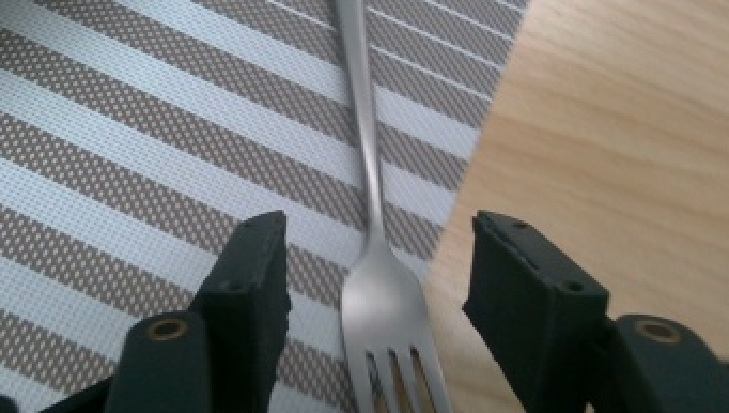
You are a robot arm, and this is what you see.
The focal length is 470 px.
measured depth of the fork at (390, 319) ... 124 millimetres.
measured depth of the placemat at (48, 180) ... 119 millimetres.
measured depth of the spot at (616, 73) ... 162 millimetres.
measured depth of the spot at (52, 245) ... 115 millimetres.
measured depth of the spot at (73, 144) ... 123 millimetres.
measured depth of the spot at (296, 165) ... 133 millimetres.
